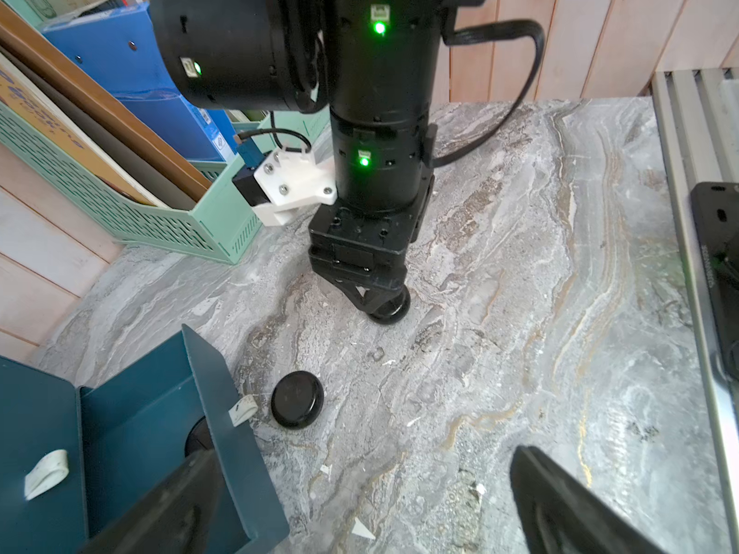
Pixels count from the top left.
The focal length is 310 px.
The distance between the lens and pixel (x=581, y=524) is 6.4 cm.
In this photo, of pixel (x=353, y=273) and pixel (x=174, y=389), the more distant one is pixel (x=174, y=389).
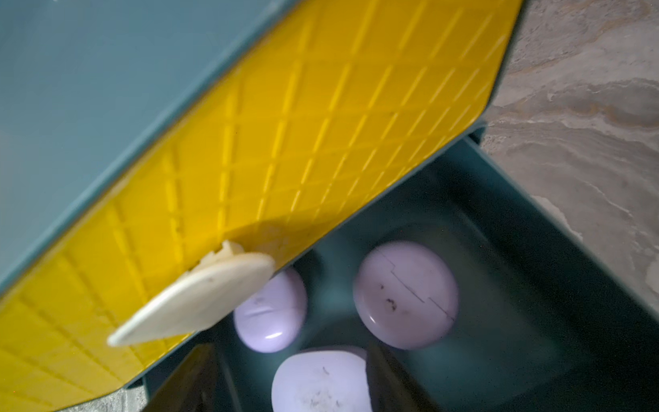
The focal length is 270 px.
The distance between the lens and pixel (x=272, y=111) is 4.3 cm.
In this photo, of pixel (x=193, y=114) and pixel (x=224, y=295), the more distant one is pixel (x=224, y=295).
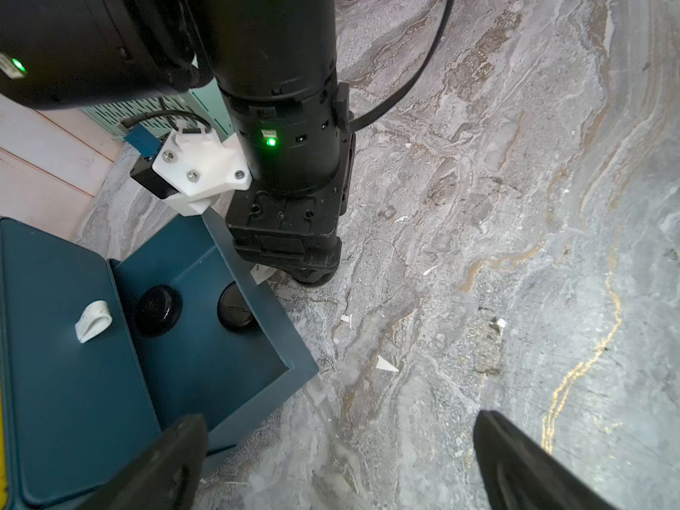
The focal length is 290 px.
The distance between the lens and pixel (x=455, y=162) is 27.1 cm.
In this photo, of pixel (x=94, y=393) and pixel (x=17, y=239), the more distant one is pixel (x=17, y=239).
